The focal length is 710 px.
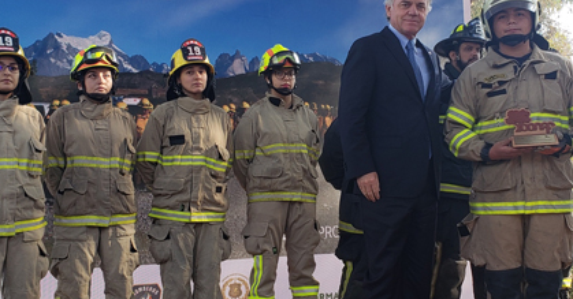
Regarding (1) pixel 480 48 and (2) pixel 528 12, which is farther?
(1) pixel 480 48

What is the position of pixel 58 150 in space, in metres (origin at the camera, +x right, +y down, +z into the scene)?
(-1.70, 0.01, 5.29)

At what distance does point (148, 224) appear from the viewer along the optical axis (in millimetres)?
6925

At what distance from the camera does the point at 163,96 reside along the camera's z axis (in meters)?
6.90

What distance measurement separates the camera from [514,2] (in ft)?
14.0

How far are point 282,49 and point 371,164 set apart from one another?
2183 mm

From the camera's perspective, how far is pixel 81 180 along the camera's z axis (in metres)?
5.16

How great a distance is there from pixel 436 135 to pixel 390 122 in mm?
348

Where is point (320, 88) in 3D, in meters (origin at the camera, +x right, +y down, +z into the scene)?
(0.38, -0.69, 7.93)

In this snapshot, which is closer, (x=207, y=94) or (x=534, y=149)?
(x=534, y=149)

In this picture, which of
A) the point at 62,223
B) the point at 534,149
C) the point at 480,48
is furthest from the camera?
the point at 480,48

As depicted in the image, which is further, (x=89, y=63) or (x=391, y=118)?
(x=89, y=63)

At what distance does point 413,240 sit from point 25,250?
2.58 meters

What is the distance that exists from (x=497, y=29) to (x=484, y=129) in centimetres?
63

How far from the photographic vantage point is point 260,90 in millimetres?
7425

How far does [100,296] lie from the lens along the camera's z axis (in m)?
6.47

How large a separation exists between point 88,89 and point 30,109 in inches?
17.5

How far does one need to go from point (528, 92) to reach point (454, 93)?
446mm

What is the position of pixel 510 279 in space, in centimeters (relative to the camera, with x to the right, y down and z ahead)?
(130, 75, 412)

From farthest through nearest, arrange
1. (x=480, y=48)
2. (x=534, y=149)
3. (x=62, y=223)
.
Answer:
(x=480, y=48) → (x=62, y=223) → (x=534, y=149)

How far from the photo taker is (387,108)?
4.22 m

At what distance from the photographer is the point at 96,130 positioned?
5281mm

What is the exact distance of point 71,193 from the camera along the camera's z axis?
202 inches
